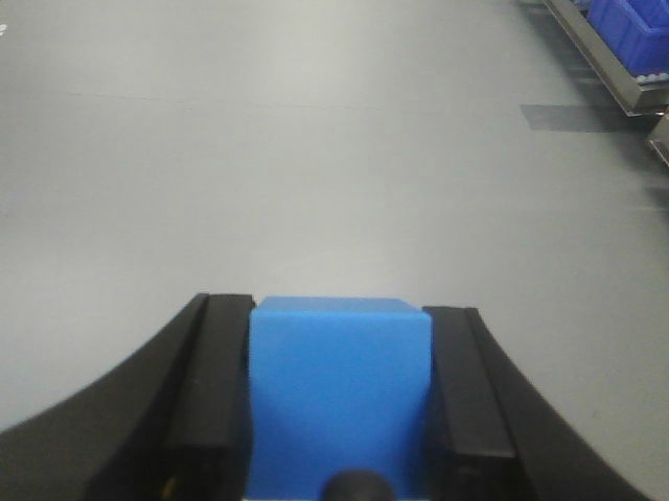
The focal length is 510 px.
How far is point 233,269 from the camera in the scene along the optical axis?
4.269 ft

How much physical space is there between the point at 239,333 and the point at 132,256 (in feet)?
4.23

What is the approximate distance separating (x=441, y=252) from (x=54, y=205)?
41.09 inches

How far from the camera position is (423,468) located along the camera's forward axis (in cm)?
9.1

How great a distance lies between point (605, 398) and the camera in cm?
115.1

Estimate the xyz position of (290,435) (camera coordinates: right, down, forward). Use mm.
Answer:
(-6, 39, 97)

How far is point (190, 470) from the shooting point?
0.07 meters

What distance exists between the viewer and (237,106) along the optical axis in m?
1.76

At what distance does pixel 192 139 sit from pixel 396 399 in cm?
162.0

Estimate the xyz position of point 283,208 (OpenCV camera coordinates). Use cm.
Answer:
(-10.9, -5.5, 145.2)

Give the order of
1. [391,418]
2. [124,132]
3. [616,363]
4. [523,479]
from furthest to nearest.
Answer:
[124,132]
[616,363]
[391,418]
[523,479]

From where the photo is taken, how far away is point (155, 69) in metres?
1.86

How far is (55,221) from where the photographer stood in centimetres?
135.1

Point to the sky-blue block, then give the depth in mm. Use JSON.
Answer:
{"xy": [341, 386], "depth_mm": 97}

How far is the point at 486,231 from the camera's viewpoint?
1.46m

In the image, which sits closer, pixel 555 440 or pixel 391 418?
pixel 555 440

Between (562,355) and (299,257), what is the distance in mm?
669

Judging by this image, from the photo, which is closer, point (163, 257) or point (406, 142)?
point (163, 257)
